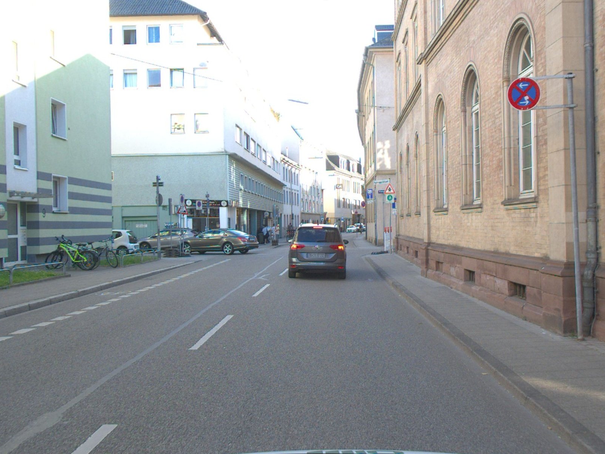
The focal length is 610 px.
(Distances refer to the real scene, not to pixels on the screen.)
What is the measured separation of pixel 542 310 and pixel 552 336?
1.05 m

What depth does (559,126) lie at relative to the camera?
8.19 metres

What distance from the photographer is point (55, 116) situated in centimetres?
2427

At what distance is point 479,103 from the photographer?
1281 cm

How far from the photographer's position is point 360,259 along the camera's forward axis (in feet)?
91.8

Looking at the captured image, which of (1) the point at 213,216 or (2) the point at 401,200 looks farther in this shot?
(1) the point at 213,216

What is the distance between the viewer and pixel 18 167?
68.8 feet

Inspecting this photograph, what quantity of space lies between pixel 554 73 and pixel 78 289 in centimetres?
1231

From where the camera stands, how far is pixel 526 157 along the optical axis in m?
10.4

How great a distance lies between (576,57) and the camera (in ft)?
26.1

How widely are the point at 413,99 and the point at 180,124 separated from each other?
26579mm

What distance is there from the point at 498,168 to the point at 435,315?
2.92m

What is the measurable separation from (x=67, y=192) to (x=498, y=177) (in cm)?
1843

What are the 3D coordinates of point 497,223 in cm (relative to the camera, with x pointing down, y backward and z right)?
(-7, -1119, 362)

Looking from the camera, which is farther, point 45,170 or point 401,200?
point 401,200

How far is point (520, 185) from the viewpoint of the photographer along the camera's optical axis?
1047 centimetres

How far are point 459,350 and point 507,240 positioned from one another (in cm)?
359

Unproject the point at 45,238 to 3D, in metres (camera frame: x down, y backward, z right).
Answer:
(0.41, -22.29, -9.25)

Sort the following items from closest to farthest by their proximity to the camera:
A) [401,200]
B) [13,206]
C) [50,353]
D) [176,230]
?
[50,353]
[13,206]
[401,200]
[176,230]

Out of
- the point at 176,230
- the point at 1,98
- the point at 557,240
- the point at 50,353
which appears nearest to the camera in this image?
the point at 50,353

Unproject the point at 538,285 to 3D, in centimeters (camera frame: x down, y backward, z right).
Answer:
(83, -908, 355)

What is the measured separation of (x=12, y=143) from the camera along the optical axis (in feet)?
66.7

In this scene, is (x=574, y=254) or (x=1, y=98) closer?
(x=574, y=254)
